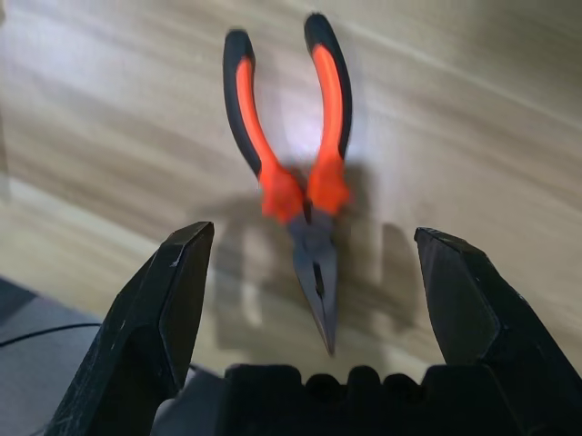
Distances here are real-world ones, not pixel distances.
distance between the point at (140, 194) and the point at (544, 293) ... 20.8 cm
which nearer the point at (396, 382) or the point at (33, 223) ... the point at (396, 382)
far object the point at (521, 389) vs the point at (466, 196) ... the point at (466, 196)
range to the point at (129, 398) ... 7.1 cm
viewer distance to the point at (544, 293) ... 17.4 cm
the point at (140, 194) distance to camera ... 18.5 cm
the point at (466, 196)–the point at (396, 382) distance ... 13.6 cm
